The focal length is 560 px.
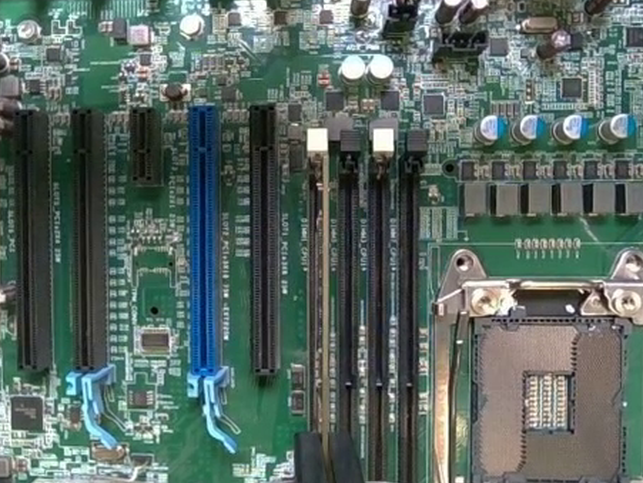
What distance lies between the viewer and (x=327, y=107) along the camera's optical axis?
193mm

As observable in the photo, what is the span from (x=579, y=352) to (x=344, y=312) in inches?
3.17

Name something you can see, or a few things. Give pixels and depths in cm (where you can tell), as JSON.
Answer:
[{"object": "open CPU socket", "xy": [548, 396], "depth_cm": 19.5}, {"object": "ram", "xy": [322, 318]}]

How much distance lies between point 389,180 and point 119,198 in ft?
0.311

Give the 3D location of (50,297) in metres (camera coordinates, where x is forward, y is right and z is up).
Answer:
(0.193, -0.096, -0.020)

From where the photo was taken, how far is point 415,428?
0.639 ft

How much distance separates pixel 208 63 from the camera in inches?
7.61

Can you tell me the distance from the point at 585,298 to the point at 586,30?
9.1cm

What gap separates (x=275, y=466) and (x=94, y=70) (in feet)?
0.505

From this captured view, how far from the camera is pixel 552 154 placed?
7.66 inches

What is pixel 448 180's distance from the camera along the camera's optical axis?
0.195 meters

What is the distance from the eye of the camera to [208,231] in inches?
7.42

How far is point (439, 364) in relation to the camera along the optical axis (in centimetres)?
19.5

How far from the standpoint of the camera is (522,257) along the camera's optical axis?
0.640 ft

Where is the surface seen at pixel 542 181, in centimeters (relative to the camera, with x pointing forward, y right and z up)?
(19.2, 7.4, 2.0)
